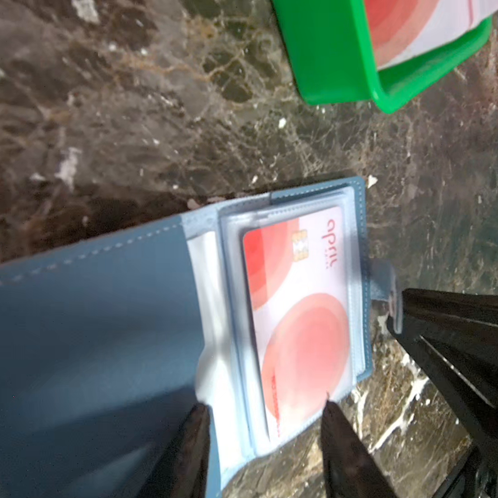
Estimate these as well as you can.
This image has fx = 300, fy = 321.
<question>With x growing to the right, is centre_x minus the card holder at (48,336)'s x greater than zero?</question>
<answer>yes</answer>
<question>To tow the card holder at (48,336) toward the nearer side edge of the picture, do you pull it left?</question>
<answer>yes</answer>
